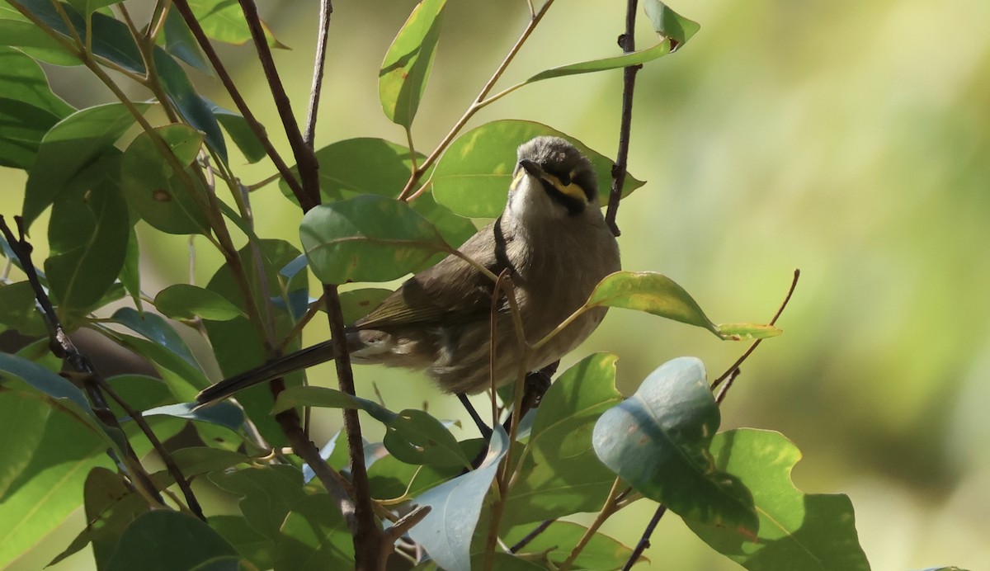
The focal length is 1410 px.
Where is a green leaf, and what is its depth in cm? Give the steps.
Location: (495, 165)
Edge pixels: (434, 173), (642, 181)
Span in the image = sqrt((642 - 434)^2 + (181 - 173)^2) = 208 px
True span ≈ 5.7 cm
Depth = focal length * true span / span in the image = 1410 * 5.7 / 208 = 38.6 cm
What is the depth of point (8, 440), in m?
0.378
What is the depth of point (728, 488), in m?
0.292
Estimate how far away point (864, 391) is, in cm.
58.6
